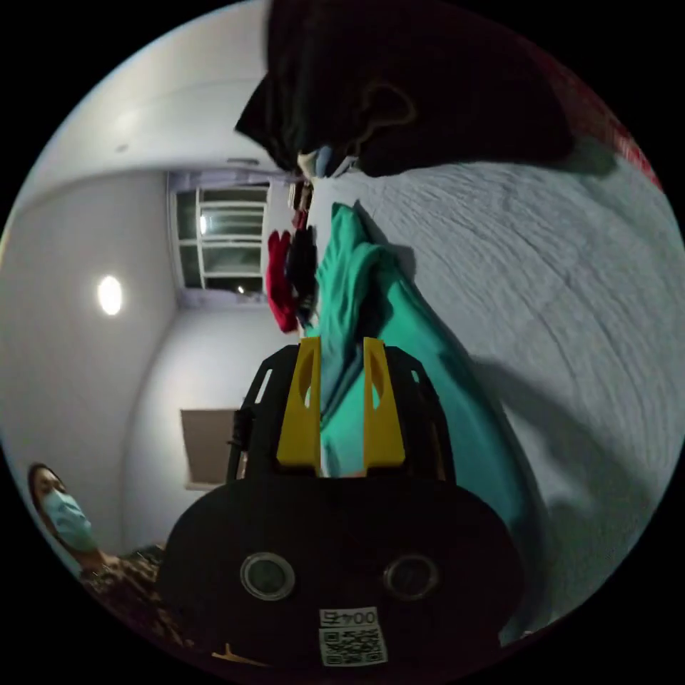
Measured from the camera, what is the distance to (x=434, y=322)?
17.3 centimetres

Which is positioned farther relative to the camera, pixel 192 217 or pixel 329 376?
pixel 192 217

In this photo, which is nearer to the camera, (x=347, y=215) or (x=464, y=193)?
(x=464, y=193)

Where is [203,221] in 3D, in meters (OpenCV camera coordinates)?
(-2.550, -2.288, 2.668)

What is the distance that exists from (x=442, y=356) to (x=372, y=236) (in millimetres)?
226

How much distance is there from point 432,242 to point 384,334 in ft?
0.410

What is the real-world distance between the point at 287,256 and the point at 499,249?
0.722 meters

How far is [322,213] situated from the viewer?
1.909ft

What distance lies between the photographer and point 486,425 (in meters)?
0.111

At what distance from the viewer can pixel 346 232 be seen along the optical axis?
0.328 meters

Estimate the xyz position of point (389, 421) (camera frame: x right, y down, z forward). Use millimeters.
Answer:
(18, 29, 72)

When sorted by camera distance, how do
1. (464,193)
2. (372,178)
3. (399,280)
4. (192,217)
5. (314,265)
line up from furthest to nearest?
(192,217)
(314,265)
(372,178)
(399,280)
(464,193)

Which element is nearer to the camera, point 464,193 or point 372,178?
point 464,193

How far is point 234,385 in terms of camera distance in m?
2.727

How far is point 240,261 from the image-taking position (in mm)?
3458

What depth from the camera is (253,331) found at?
3.584m

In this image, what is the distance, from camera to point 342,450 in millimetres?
419

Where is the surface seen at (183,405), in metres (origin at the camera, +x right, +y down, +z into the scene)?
(-2.297, 0.839, 2.229)

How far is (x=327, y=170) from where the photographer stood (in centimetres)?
37.3

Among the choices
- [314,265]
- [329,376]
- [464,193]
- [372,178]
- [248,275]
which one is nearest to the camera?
[464,193]

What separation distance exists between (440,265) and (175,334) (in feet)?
14.378

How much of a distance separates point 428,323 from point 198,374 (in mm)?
3463

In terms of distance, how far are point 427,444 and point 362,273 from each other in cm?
21.8
